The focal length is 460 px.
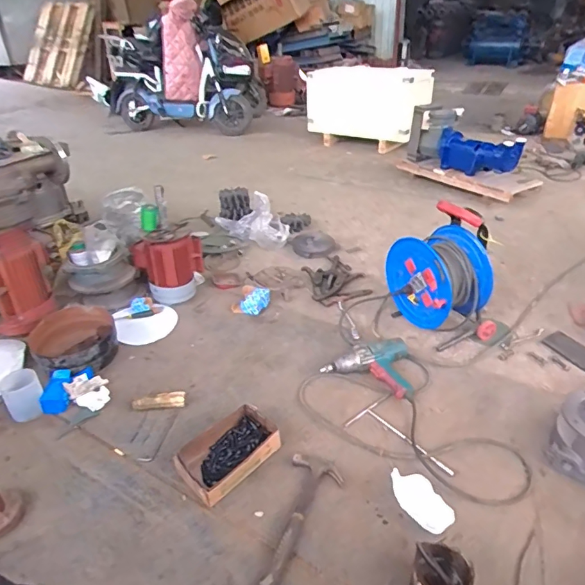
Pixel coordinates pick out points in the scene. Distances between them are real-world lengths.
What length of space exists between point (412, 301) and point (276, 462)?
2.263ft

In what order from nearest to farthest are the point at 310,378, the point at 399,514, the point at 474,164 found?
the point at 399,514 → the point at 310,378 → the point at 474,164

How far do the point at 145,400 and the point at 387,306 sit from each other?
0.891 m

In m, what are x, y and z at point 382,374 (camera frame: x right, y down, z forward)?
(0.264, 0.241, 1.350)

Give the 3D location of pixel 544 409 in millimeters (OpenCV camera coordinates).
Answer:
(678, 314, 1239)

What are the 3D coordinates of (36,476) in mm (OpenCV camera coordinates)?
(-626, 449, 1127)

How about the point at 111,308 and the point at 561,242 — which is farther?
the point at 561,242

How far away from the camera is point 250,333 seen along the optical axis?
1.590m

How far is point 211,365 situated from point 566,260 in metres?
1.514

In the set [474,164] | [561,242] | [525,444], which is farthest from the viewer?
[474,164]

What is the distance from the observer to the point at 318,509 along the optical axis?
3.338 feet

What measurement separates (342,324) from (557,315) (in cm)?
75.9

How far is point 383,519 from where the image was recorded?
1006 mm

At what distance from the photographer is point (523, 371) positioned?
138.1 cm

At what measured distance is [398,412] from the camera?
1262mm

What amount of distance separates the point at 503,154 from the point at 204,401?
2.094 meters

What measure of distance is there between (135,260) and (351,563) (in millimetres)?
1208

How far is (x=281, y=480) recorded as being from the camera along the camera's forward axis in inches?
42.46

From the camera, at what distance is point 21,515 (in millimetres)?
1017

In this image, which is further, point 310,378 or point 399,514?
point 310,378

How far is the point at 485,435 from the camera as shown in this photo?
1.186 m

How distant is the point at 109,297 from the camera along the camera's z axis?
5.487ft

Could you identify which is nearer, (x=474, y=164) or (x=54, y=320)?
(x=54, y=320)
